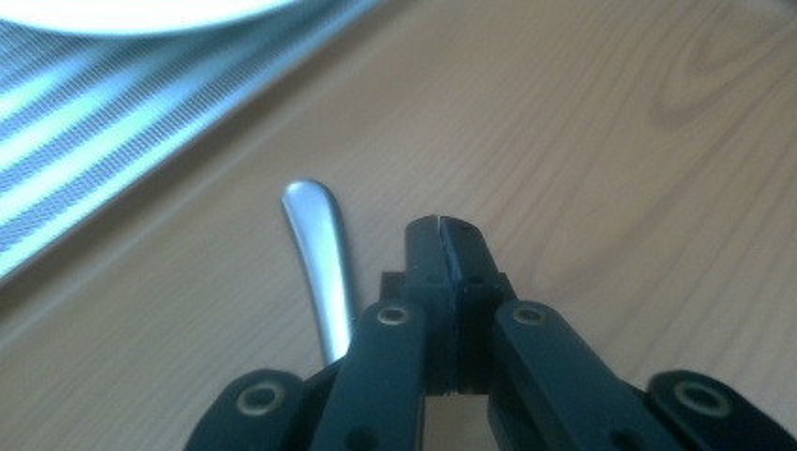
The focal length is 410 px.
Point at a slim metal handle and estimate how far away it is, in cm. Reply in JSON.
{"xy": [314, 245], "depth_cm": 13.8}
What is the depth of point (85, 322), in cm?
12.7
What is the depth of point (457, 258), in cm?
8.5
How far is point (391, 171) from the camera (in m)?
0.152
